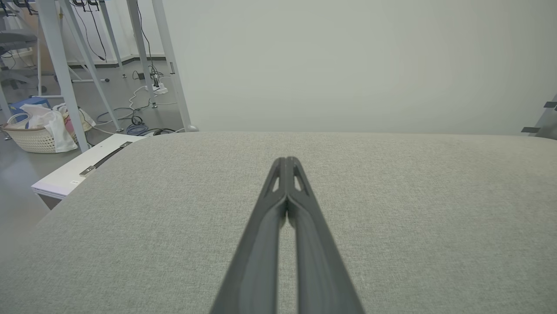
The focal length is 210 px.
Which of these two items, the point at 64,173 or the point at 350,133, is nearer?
the point at 350,133

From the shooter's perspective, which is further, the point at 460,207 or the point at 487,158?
the point at 487,158

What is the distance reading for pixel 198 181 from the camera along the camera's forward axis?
33.3 centimetres

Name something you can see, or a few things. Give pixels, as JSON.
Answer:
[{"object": "laundry basket", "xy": [38, 130]}]

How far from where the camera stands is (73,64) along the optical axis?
2.256 meters

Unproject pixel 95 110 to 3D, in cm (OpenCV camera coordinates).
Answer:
(-135.6, -34.2, 151.3)

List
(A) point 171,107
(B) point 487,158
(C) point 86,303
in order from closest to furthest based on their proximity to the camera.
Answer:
(C) point 86,303
(B) point 487,158
(A) point 171,107

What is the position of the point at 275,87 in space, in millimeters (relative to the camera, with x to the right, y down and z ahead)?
(-8, -213, 646)

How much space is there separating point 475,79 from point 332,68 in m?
0.419

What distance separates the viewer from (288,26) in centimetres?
54.4

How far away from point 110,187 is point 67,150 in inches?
42.71

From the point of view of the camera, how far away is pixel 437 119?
67.2 centimetres

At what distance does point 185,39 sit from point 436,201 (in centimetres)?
68.5

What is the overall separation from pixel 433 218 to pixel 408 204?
0.033 metres

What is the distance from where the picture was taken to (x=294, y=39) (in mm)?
561

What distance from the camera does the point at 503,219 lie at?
0.874 feet

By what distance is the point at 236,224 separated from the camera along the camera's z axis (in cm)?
26.7

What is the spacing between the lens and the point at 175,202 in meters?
0.299
